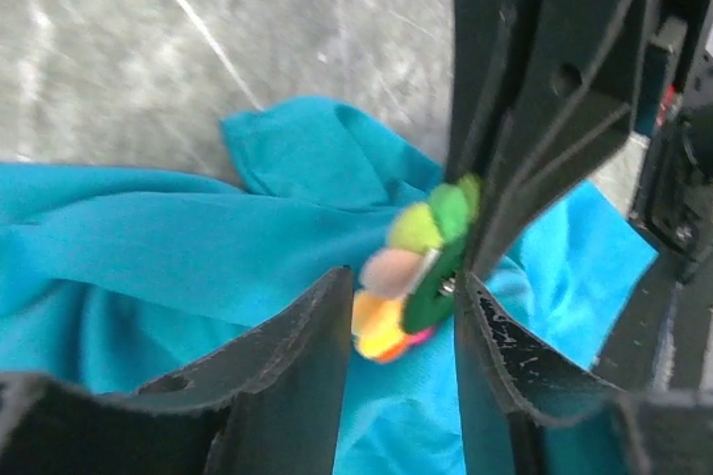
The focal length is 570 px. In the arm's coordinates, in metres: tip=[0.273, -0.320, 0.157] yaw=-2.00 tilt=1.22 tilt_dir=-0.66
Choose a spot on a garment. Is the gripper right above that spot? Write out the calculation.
Garment: at (80, 274)
Where the gripper would land: (379, 287)
Offset right in the image: about -0.073 m
Offset up in the image: about 0.008 m
Image right, in the arm's axes = (cos(yaw), sin(yaw)) = (cos(-2.00), sin(-2.00)) = (-0.416, -0.909)
Image up, in the arm's axes = (-sin(yaw), cos(yaw)) = (0.909, -0.416)
Move = offset right * image right + offset up * image up = -0.073 * (-0.416, -0.909) + 0.008 * (0.909, -0.416) = (0.038, 0.063) m
Target = tip + move = (0.273, -0.320) + (0.038, 0.063) = (0.311, -0.257) m
Length of the move = sqrt(0.038^2 + 0.063^2) = 0.074 m
Lined up (within 0.02 m)? 0.074 >= 0.02, so no
